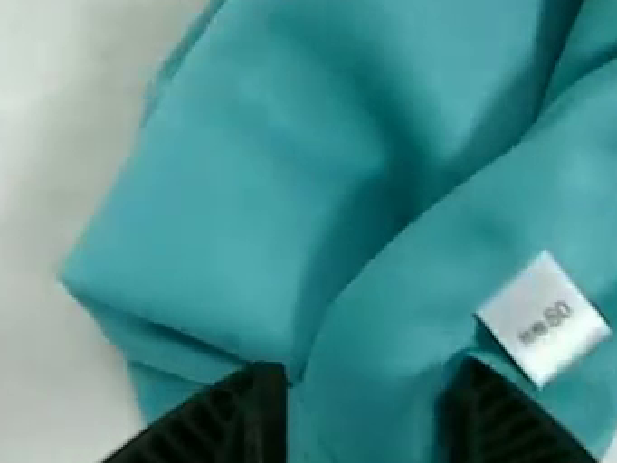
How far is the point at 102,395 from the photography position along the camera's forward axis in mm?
175

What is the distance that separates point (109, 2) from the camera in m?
0.150

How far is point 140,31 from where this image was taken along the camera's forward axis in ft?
0.494

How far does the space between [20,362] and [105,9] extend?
0.076 meters

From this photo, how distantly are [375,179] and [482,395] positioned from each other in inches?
1.82

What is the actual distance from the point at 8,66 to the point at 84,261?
0.040 metres

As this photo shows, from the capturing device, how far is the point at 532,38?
144mm

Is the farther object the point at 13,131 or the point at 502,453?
the point at 13,131

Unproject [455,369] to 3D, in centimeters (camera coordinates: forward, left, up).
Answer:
(13.3, -2.4, -2.3)

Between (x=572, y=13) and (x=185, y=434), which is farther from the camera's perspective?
(x=572, y=13)

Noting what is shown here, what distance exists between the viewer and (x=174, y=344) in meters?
0.156

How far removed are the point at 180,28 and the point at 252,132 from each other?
2.4 centimetres

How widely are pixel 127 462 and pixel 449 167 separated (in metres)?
0.078

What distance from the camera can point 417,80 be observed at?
0.145 m

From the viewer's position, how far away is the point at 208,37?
145mm

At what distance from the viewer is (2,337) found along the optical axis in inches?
6.79

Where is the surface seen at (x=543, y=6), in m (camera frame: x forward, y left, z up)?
(0.143, -0.041, 0.039)

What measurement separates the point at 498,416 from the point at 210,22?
0.084 m

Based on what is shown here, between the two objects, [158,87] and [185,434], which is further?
[158,87]

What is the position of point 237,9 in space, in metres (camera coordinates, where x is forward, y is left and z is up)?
(0.144, 0.012, 0.038)

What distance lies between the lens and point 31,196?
16.2 centimetres
